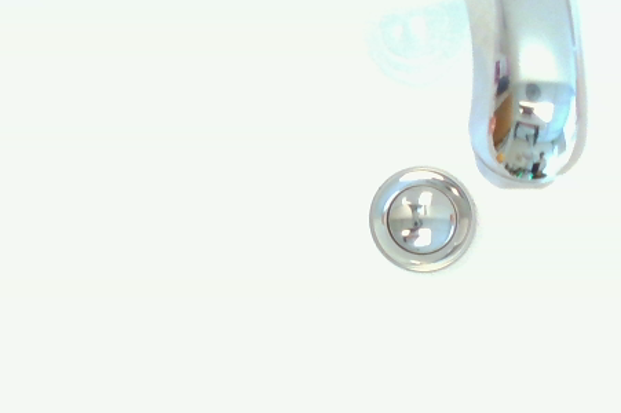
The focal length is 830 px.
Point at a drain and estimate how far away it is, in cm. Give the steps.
Pixel: (423, 219)
Edges: (369, 219), (475, 219)
Size in pixels = 475 - 369 = 106 px
True size ≈ 6.0 cm
Distance = focal length * true size / size in pixels = 830 * 6.0 / 106 = 47.0 cm
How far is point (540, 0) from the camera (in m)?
0.434
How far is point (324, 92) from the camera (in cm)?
49.2
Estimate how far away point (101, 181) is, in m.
0.493
